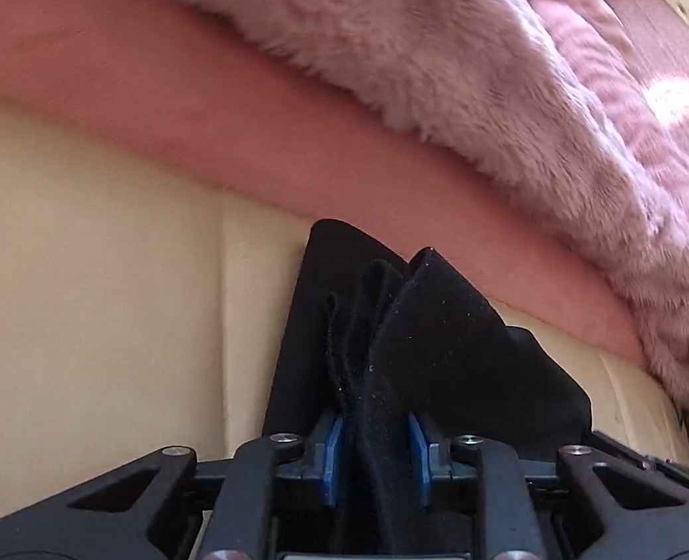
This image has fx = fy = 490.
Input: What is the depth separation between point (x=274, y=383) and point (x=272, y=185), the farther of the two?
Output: Approx. 4.3 centimetres.
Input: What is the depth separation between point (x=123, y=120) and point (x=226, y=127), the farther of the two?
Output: Approx. 2.8 centimetres.
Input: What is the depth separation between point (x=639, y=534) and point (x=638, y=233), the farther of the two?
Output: Approx. 35.4 centimetres.
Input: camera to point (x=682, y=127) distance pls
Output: Approx. 143.3 centimetres.
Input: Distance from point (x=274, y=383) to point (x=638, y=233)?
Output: Approx. 40.3 centimetres.
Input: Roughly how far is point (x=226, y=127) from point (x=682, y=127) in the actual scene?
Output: Approx. 185.4 centimetres.
